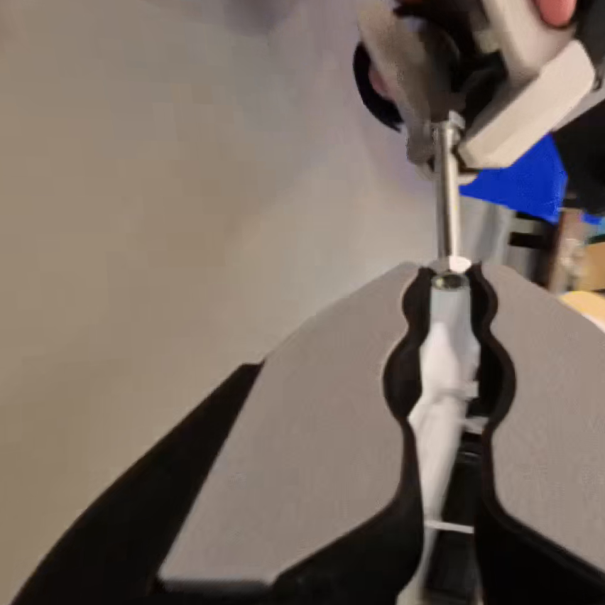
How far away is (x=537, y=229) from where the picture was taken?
3.043 metres

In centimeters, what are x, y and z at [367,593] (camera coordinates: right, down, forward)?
(0.9, 3.7, 7.1)

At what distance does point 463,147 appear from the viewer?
0.464ft

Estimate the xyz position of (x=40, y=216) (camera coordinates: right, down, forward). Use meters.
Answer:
(-0.068, -0.024, 0.186)

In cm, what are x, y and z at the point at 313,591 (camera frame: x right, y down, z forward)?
(0.2, 3.2, 6.5)

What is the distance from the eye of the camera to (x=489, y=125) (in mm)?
142

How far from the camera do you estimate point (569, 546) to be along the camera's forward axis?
60 mm

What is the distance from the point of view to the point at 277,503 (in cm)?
7.4

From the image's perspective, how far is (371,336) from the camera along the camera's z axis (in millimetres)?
101

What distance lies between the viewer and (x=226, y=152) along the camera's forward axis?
24.9 centimetres

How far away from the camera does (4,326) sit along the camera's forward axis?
0.183 meters

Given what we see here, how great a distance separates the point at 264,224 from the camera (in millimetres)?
281
